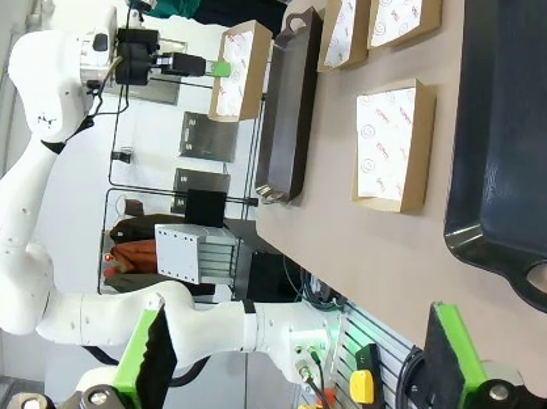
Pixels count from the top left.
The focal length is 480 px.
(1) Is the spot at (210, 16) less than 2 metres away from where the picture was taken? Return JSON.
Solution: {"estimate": false}
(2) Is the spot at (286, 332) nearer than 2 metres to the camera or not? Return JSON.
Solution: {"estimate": true}
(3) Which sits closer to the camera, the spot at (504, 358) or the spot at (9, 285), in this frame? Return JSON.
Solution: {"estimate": "spot at (504, 358)"}
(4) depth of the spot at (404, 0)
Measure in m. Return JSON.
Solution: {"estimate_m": 0.523}
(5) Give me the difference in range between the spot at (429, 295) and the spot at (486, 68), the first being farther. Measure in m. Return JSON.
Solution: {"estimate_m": 0.080}
